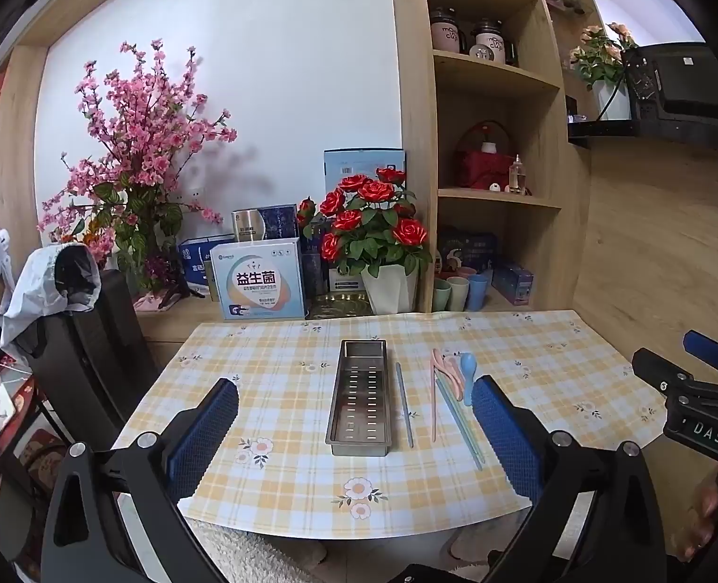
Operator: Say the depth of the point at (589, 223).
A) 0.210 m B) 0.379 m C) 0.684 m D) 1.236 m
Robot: C
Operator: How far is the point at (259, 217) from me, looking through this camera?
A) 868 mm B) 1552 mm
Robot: A
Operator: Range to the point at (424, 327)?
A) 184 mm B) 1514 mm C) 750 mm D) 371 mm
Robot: C
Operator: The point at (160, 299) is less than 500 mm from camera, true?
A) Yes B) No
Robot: B
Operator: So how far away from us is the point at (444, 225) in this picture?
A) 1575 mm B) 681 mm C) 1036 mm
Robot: C
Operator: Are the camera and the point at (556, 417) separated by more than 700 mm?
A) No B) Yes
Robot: A
